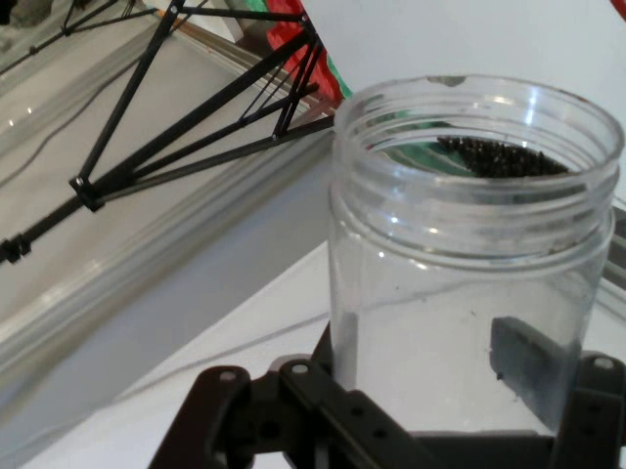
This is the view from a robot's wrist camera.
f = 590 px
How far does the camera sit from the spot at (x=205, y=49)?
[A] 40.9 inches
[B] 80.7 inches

[B] 80.7 inches

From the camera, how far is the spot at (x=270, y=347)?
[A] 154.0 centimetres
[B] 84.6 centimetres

[B] 84.6 centimetres

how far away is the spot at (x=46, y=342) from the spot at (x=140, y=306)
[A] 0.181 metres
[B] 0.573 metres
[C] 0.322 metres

[A] 0.181 metres

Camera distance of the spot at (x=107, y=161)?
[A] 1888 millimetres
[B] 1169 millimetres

[A] 1888 millimetres

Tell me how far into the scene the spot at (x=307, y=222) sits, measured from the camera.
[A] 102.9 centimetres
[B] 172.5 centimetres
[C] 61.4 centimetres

[A] 102.9 centimetres

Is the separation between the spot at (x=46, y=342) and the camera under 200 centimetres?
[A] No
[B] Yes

[B] Yes

